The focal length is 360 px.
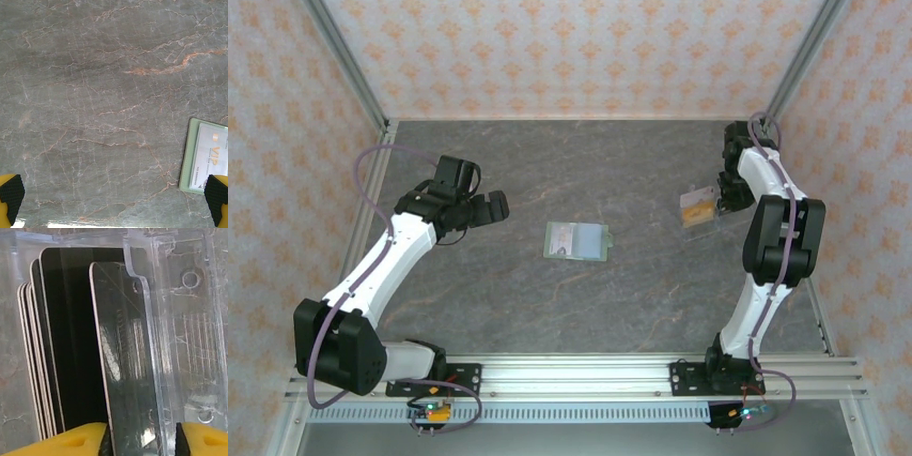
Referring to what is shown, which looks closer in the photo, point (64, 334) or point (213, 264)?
point (64, 334)

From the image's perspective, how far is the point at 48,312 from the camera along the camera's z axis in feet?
0.311

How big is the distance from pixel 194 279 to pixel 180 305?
1.3 centimetres

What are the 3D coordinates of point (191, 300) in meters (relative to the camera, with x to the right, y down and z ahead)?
(0.034, -0.018, 0.154)

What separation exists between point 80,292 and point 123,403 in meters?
0.031

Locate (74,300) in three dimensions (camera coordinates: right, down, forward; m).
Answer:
(-0.010, -0.011, 0.095)

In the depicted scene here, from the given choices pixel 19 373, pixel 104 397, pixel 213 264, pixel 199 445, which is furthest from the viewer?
pixel 19 373

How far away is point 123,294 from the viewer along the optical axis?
9.2cm

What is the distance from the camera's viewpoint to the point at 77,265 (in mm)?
95

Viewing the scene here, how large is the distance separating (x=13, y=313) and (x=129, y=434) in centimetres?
9.7

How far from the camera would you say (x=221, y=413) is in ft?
0.531

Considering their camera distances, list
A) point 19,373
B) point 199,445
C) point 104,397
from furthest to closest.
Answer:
point 19,373
point 104,397
point 199,445

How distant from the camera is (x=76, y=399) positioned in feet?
0.328

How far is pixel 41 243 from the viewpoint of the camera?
16.1 cm

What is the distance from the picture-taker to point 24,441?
0.598 ft

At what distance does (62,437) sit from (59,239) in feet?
0.333

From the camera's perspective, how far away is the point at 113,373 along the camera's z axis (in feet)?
0.300

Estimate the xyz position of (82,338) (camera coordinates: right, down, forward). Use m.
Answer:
(-0.008, -0.001, 0.097)

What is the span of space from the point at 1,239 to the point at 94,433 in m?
0.114

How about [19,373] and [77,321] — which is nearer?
[77,321]

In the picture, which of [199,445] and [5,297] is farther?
[5,297]

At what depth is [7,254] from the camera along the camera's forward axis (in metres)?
0.165
